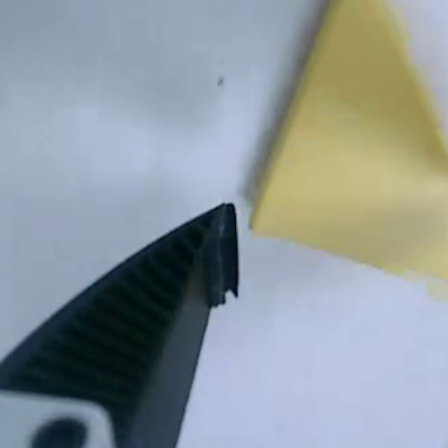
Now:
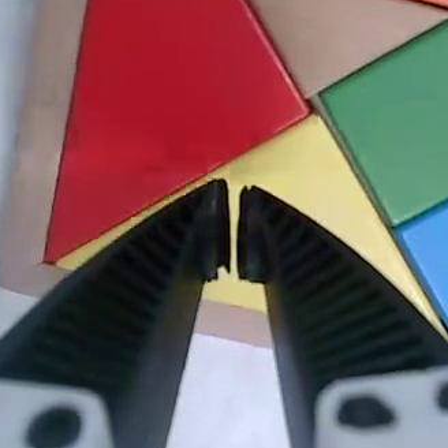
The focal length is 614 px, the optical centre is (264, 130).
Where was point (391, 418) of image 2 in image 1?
on the gripper
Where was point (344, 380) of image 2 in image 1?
on the gripper
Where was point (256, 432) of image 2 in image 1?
out of view
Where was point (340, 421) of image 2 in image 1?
on the gripper
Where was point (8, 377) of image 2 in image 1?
on the gripper
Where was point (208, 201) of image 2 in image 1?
on the gripper
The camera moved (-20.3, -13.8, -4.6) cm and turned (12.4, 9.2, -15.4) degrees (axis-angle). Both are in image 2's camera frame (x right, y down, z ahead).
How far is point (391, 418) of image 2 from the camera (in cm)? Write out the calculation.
In image 1: it moves with the camera, so can't triangulate
Estimated depth ≈ 7.3 cm
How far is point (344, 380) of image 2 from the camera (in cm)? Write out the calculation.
In image 1: it moves with the camera, so can't triangulate
Estimated depth ≈ 8.2 cm
